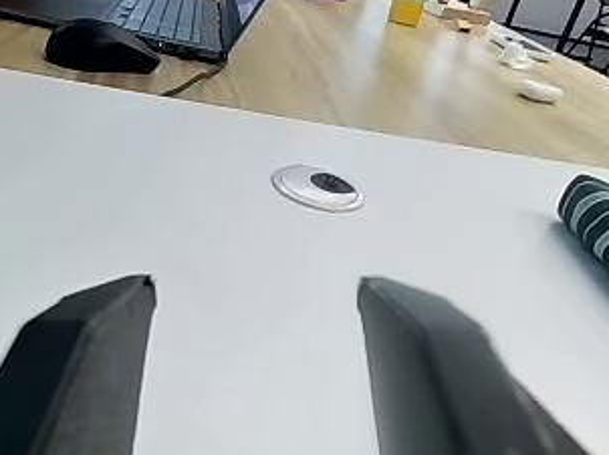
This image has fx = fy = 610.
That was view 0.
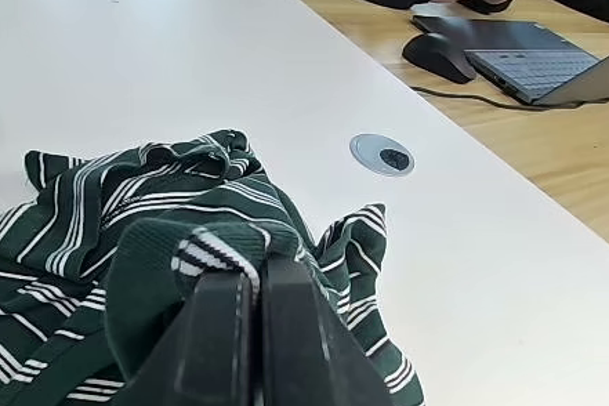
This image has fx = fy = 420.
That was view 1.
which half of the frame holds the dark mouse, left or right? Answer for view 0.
left
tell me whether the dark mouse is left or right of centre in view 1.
right
